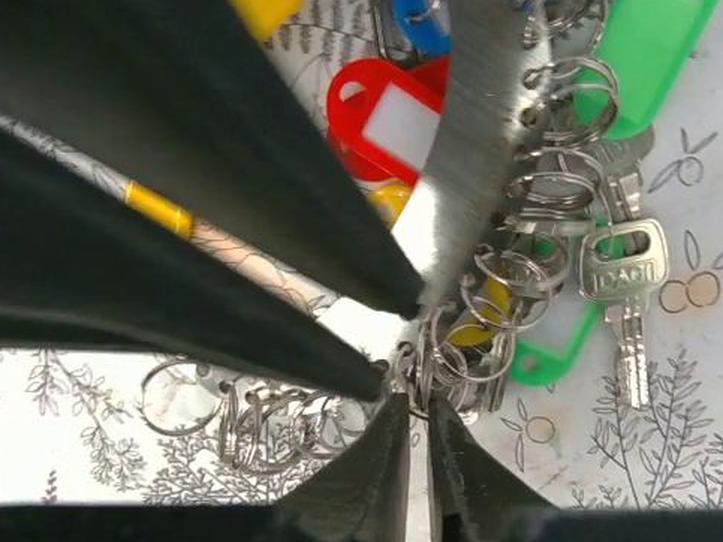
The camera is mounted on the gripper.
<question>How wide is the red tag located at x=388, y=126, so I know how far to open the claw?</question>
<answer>28 millimetres</answer>
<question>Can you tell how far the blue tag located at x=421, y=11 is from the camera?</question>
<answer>139 millimetres</answer>
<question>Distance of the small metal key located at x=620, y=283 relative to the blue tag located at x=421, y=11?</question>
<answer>84 millimetres</answer>
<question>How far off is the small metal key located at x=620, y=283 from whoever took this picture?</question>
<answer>156 millimetres</answer>
